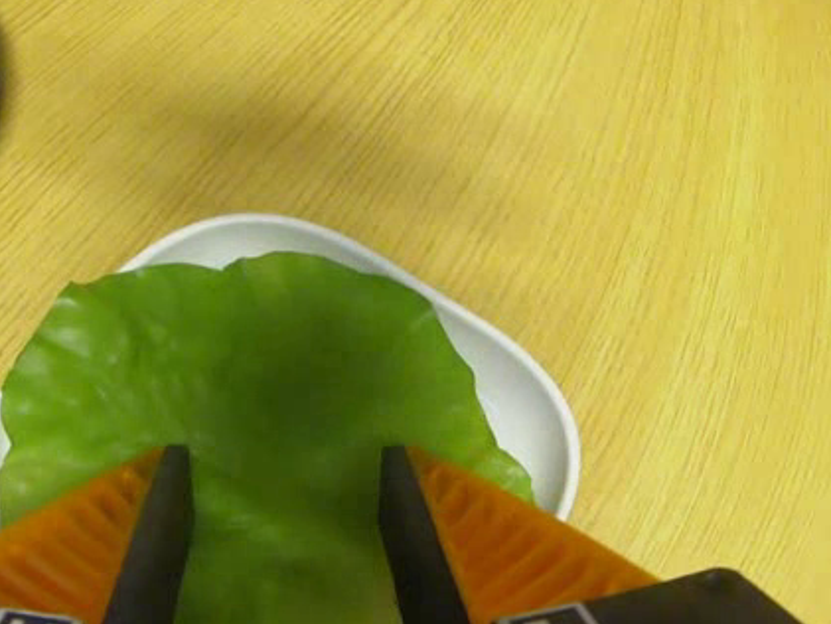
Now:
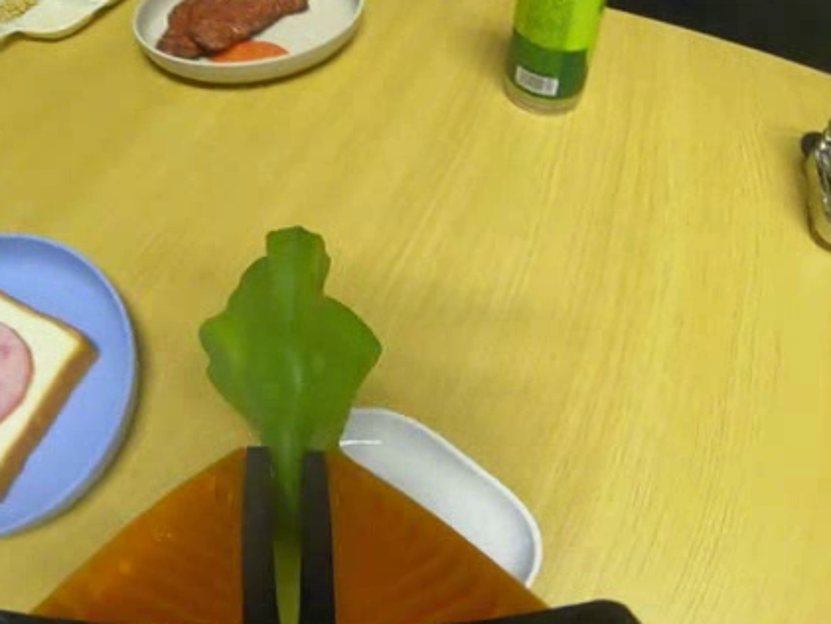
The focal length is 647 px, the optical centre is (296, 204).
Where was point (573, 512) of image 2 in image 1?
[625, 426]
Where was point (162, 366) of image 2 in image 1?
[25, 114]
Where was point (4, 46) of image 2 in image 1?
out of view
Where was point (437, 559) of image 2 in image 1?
on the gripper
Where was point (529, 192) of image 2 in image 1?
out of view
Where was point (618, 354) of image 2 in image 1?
[686, 197]
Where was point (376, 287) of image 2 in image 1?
[352, 53]
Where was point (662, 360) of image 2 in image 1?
[739, 218]
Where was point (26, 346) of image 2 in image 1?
out of view
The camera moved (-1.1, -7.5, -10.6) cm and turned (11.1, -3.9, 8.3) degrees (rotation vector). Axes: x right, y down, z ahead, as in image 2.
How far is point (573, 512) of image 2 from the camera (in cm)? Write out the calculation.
Same point in image 1: (625, 426)
Lens distortion: too large to triangulate
Estimated depth ≈ 24.3 cm
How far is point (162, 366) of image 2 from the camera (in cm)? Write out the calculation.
Same point in image 1: (25, 114)
Lens distortion: too large to triangulate
Estimated depth ≈ 32.8 cm
